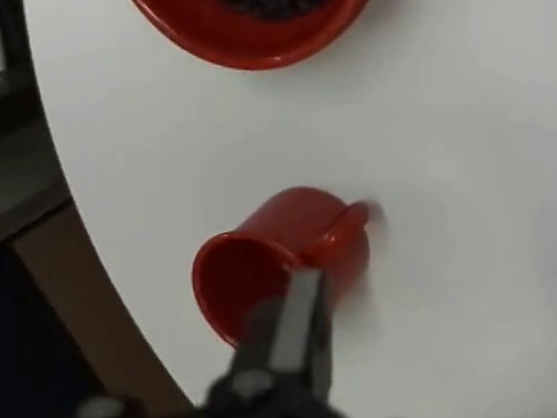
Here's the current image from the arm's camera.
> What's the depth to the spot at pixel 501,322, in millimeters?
534
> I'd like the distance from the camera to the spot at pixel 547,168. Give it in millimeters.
471
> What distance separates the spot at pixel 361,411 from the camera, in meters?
0.637
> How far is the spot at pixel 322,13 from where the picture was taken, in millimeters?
455
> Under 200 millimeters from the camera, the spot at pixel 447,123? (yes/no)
no
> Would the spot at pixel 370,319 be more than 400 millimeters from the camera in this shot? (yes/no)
yes
